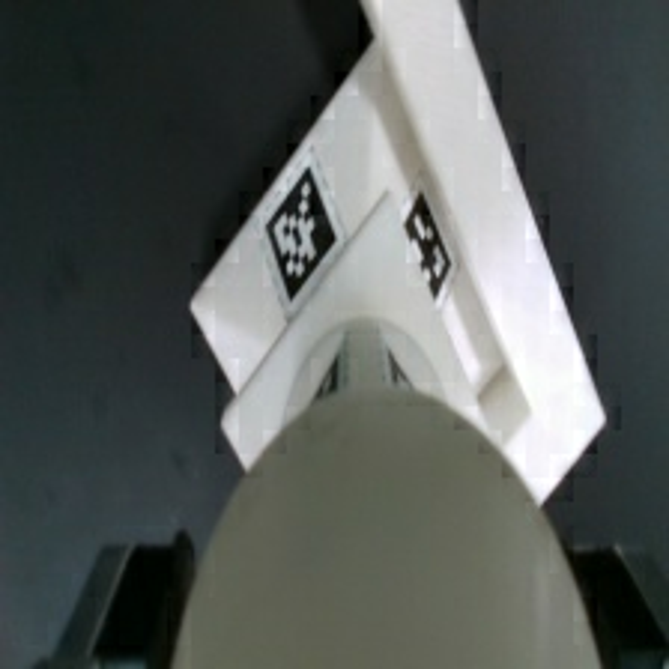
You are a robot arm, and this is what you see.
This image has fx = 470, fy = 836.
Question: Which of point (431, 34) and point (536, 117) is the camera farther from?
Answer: point (536, 117)

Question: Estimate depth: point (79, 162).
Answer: about 17.6cm

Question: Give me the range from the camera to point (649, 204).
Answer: about 18.8cm

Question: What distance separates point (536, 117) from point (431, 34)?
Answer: about 6.0cm

